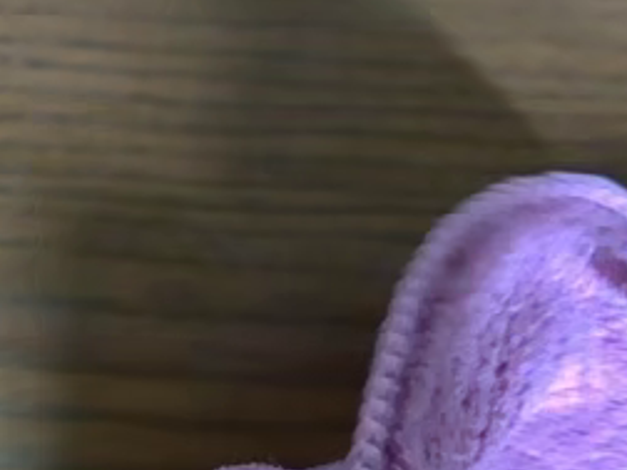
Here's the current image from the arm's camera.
- the surface at x=568, y=43 farther than the surface at x=26, y=356 by: 4 cm
- the surface at x=212, y=451 depth estimate: 16 cm
- the surface at x=401, y=167 camera depth: 18 cm
- estimated depth of the surface at x=153, y=43: 17 cm
